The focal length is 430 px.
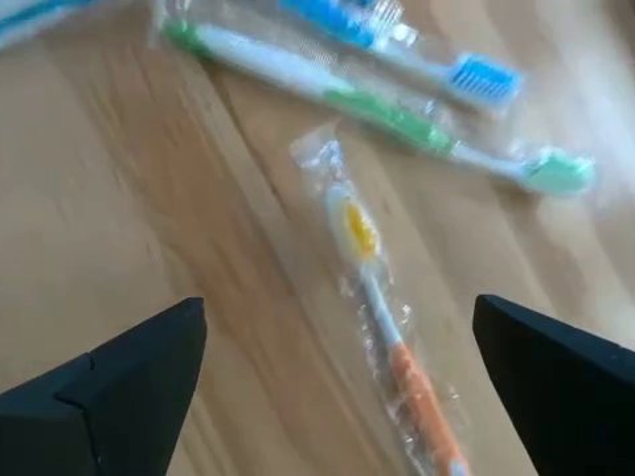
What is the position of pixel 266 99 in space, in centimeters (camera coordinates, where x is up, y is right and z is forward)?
(5.1, -1.9, 15.8)

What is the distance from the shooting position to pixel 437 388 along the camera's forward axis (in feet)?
0.554

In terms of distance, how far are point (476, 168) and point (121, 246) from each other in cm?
14.3

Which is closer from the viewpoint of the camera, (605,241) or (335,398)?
(335,398)

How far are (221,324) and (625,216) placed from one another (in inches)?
7.68

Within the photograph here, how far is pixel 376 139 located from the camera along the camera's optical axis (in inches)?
6.68

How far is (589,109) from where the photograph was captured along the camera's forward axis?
0.680 feet

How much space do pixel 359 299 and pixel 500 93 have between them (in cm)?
10.5

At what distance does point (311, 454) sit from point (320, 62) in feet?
0.472

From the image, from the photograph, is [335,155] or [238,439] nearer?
[238,439]

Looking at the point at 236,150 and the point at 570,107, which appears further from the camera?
the point at 570,107

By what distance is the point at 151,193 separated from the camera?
0.467 feet

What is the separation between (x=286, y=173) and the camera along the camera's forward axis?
6.21 inches

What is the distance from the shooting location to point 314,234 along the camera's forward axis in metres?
0.159

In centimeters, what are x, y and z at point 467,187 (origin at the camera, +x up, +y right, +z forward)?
(2.1, 6.3, 18.1)

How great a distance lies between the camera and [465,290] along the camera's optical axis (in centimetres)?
17.7

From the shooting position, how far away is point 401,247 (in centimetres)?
16.9

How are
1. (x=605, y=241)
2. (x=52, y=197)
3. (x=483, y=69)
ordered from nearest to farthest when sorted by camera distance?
(x=52, y=197), (x=483, y=69), (x=605, y=241)

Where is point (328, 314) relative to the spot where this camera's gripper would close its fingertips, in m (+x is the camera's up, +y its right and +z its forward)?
(-0.010, -0.004, 0.049)

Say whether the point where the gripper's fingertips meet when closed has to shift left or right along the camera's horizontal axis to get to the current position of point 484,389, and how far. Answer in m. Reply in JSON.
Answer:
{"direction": "right", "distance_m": 0.060}

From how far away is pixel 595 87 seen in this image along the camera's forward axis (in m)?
0.210

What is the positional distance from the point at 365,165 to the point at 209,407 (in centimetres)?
10.5

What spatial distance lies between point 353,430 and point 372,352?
0.095 ft

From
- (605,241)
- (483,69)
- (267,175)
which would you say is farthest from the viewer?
(605,241)

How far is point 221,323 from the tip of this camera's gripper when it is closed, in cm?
5.6

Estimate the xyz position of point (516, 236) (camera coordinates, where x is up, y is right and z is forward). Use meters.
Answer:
(0.001, 0.086, 0.187)

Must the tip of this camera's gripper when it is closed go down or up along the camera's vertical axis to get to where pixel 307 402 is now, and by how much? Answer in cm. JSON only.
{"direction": "down", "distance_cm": 4.0}
